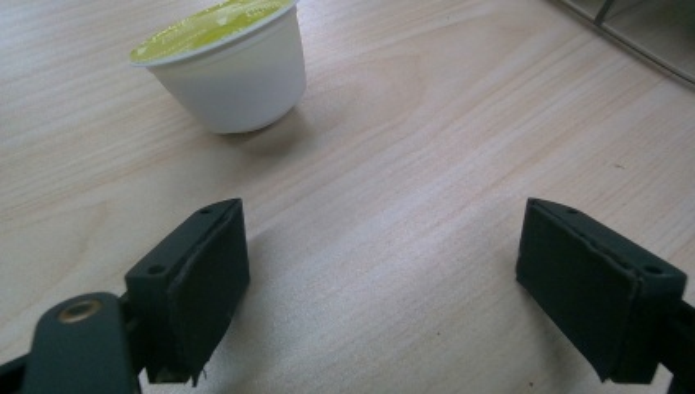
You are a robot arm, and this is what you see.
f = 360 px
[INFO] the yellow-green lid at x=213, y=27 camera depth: 99 millimeters
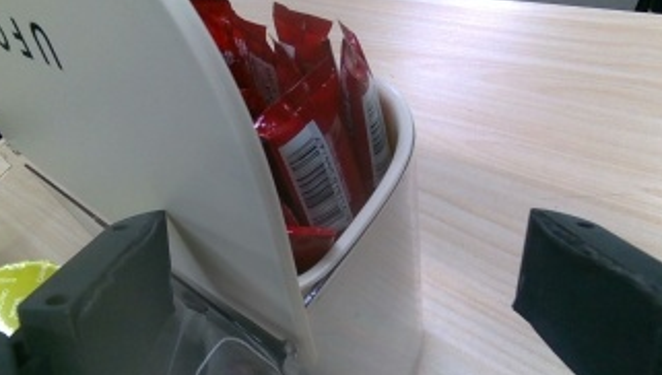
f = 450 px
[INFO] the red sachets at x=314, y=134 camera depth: 107 millimeters
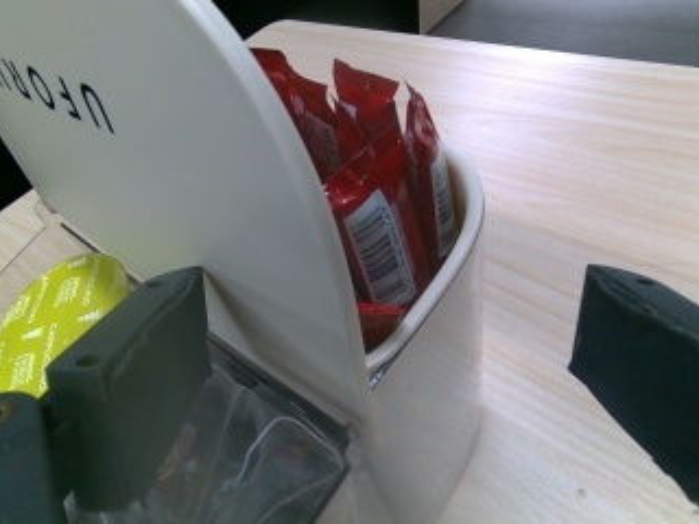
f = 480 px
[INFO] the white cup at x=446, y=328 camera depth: 115 millimeters
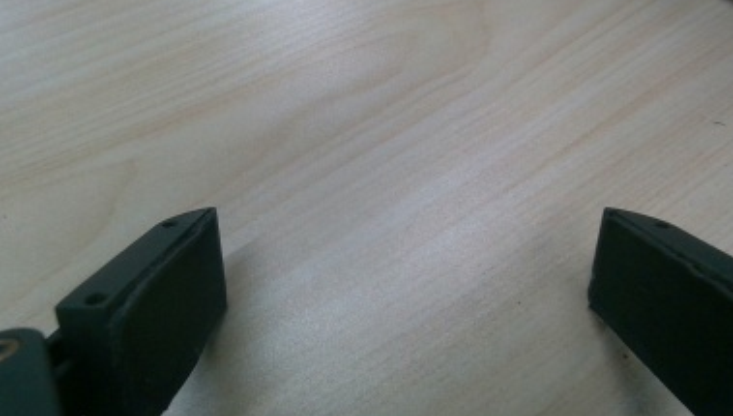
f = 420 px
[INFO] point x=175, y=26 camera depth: 148 millimeters
